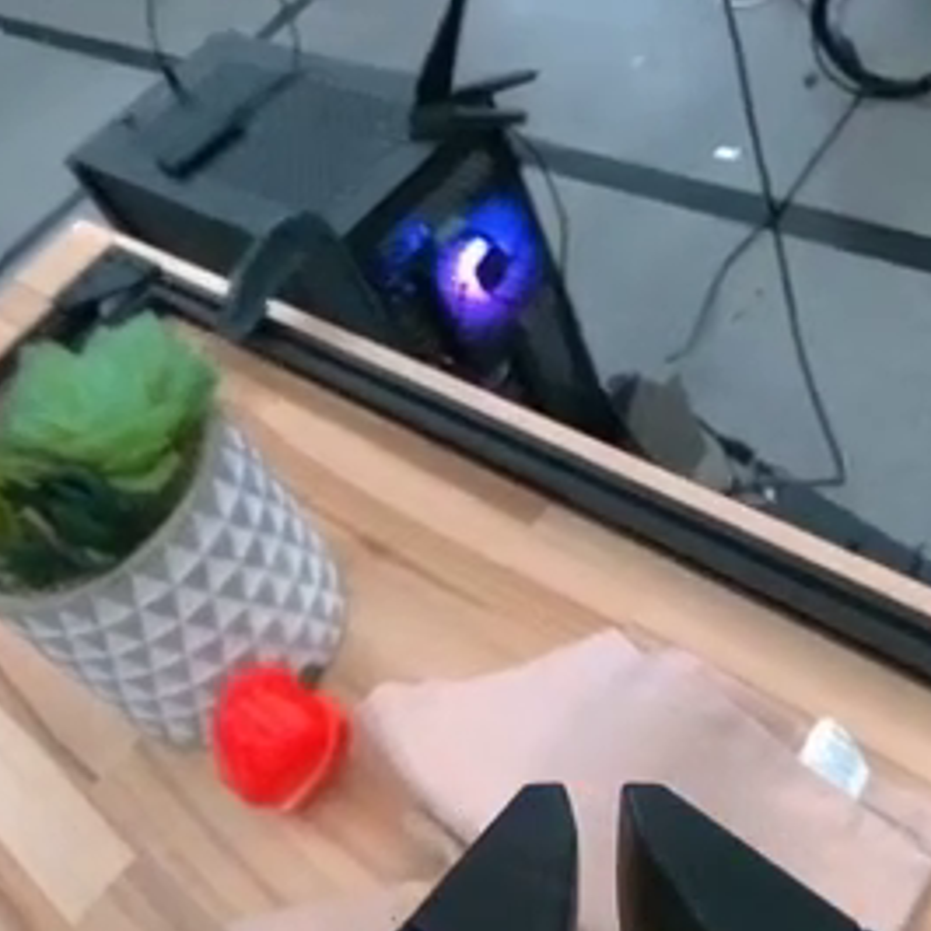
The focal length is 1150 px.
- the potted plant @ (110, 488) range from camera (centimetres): 44.7
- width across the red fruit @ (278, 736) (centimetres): 6.4
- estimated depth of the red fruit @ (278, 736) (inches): 19.0
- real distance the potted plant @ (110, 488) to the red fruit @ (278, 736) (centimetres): 12.1
